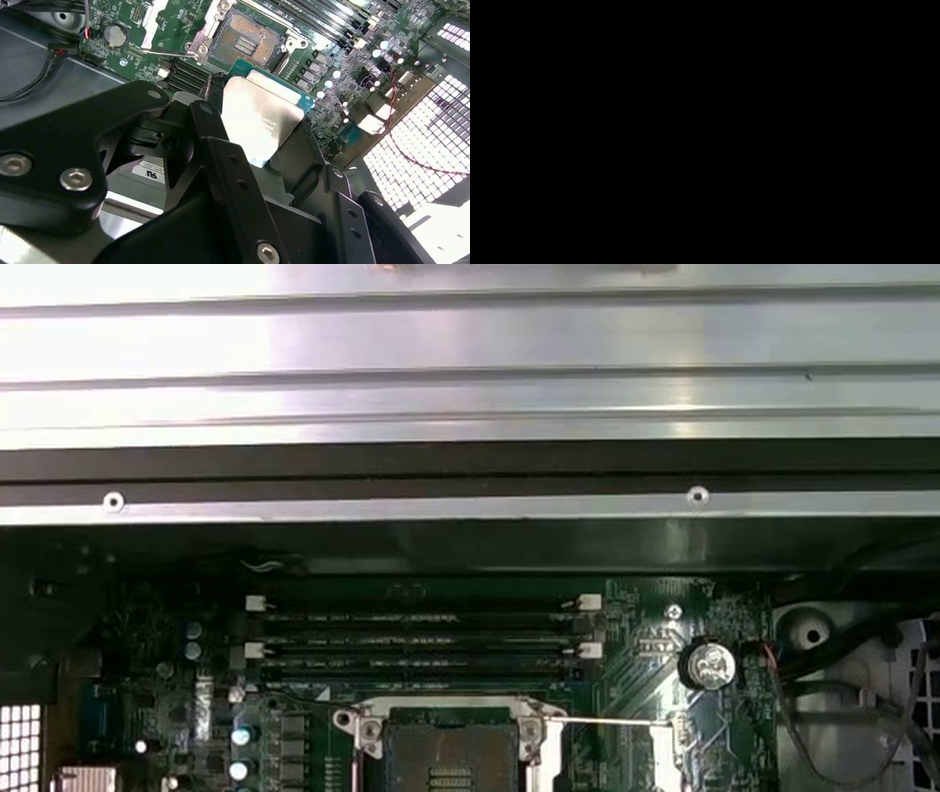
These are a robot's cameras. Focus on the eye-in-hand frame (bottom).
- How wide is the coin battery at (713, 664), so I know how far to open the claw in mm?
- 25 mm.
- Can you tell how far the coin battery at (713, 664) is from the camera in mm?
- 296 mm.
